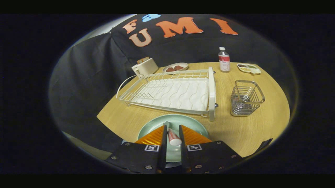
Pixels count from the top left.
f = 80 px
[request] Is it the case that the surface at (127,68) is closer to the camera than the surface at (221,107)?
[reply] No.
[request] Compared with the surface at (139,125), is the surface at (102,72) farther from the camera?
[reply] Yes.
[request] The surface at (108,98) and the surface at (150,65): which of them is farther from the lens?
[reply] The surface at (108,98).
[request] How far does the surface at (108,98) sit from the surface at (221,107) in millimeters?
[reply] Roughly 1178mm.
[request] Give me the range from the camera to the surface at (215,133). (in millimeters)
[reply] Roughly 200mm.
